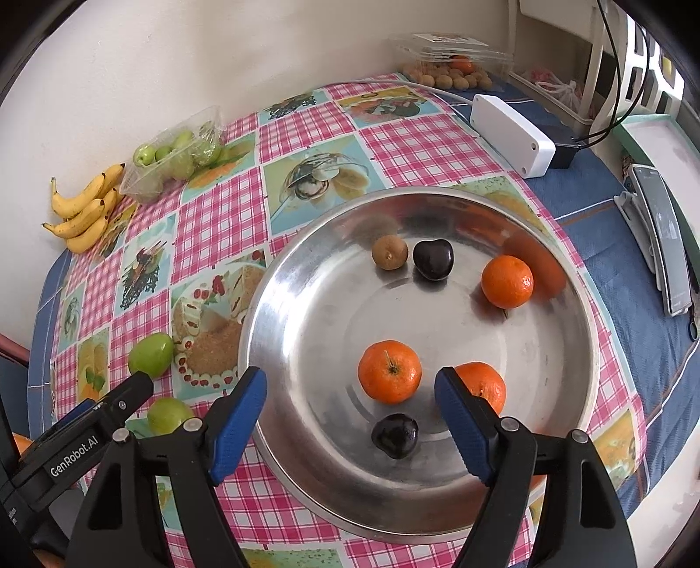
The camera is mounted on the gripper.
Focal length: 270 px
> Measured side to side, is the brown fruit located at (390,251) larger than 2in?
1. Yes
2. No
2. No
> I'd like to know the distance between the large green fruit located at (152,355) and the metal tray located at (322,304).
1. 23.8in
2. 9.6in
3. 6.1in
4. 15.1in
3. 6.1in
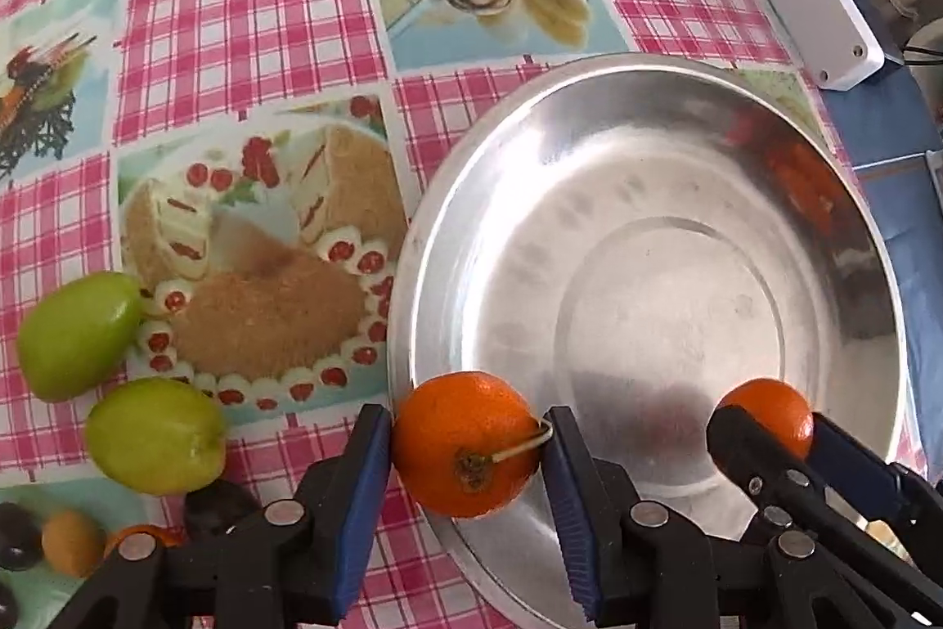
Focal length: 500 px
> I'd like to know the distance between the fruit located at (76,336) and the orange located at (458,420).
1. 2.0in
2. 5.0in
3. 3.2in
2. 5.0in
